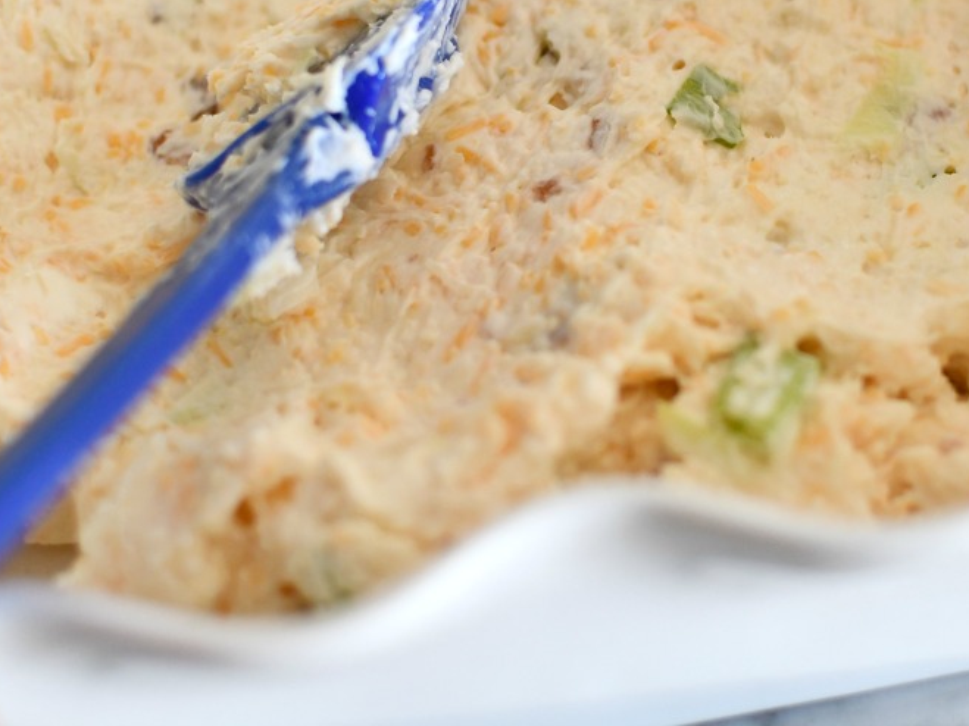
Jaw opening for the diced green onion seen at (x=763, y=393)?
0.012 m
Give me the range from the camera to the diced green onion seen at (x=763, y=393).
0.290 m
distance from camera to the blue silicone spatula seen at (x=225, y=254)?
0.284 m
